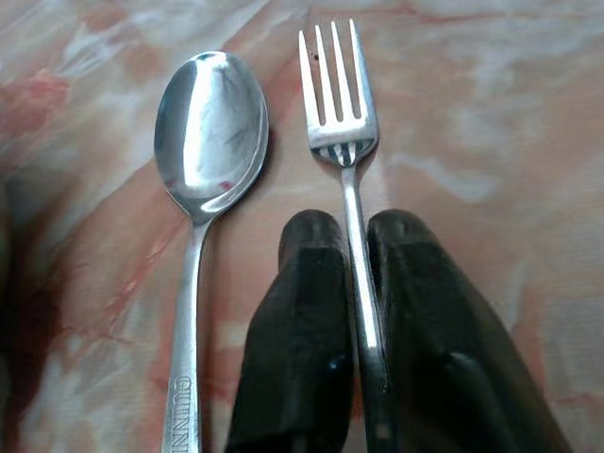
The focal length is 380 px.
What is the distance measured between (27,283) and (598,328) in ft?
0.516

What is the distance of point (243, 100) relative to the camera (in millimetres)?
116

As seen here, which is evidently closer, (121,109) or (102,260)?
(102,260)

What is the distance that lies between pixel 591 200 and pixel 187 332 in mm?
106

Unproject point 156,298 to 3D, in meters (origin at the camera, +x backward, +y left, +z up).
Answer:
(-0.109, 0.042, -0.023)

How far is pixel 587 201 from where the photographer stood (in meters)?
0.095

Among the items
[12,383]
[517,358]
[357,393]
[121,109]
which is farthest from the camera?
[121,109]

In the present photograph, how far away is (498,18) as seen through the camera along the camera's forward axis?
0.437ft

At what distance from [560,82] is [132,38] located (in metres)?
0.178

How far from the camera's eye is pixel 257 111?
11.8 centimetres

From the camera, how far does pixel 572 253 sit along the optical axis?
90 millimetres

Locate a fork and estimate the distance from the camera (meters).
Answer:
(342,128), 0.119 meters

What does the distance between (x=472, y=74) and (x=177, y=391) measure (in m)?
0.126

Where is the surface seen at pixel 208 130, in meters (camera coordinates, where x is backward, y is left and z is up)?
(-0.112, 0.028, 0.026)

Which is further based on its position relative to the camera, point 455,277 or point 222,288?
point 222,288

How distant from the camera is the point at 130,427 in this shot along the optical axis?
9.2 centimetres

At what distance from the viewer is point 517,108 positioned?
11.4 centimetres

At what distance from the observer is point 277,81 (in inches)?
5.51
